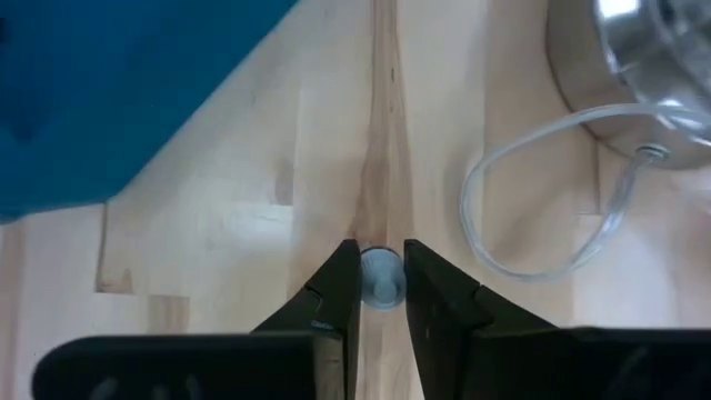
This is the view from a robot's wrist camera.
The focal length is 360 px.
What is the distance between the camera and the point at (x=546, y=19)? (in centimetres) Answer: I'd estimate 17.6 cm.
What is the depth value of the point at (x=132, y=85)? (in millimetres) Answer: Estimated at 118 mm.
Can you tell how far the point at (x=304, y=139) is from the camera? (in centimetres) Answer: Looks like 16.9 cm.
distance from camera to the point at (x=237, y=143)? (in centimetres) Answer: The camera is 16.8 cm from the point at (x=237, y=143).
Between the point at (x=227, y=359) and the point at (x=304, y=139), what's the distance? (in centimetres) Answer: About 14.3 cm, straight-line.
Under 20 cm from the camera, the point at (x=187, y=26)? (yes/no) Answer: yes
